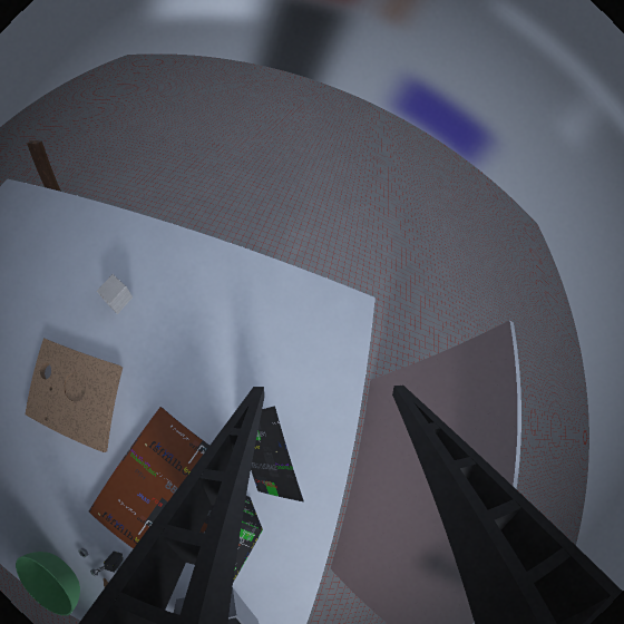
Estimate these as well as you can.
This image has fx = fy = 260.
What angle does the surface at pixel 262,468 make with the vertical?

About 22°.

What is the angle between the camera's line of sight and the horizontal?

About 59°.

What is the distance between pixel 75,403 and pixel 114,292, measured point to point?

About 8 in.

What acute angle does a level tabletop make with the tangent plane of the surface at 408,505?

About 90°.

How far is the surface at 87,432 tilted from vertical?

About 90°.

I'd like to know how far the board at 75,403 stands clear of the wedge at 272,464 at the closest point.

About 8 in.

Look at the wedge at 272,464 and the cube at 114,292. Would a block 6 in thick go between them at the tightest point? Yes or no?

Yes.

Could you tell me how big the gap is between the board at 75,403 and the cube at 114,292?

About 3 in.

